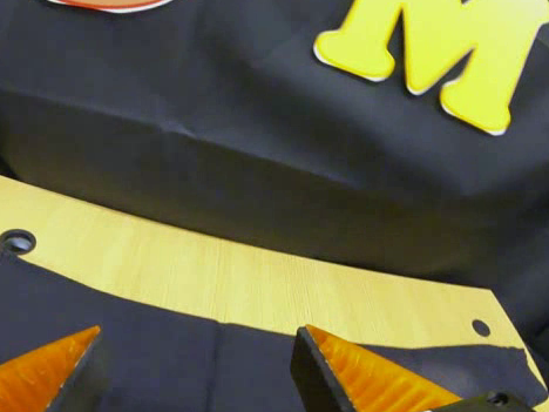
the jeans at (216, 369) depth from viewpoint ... 43.0 centimeters.
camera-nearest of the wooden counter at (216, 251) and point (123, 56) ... Point (123, 56).
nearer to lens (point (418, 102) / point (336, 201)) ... Point (418, 102).
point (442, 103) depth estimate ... 53.6 centimeters.
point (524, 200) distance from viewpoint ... 67.2 centimeters.
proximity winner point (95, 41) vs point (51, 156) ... Point (95, 41).
